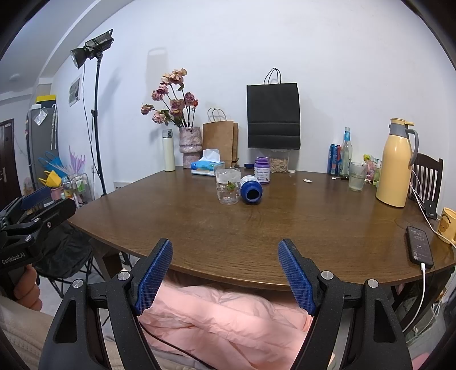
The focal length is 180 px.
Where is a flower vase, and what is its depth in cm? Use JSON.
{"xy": [190, 140], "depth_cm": 91.5}
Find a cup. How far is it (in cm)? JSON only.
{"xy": [358, 170], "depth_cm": 53.3}
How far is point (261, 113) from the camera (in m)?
0.751
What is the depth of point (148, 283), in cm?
7.2
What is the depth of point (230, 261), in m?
0.270
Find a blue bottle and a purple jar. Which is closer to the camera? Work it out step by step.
Blue bottle: at (250, 186), depth: about 46.7 cm
Purple jar: at (262, 166), depth: about 63.9 cm
Depths: 46.7 < 63.9
Answer: blue bottle
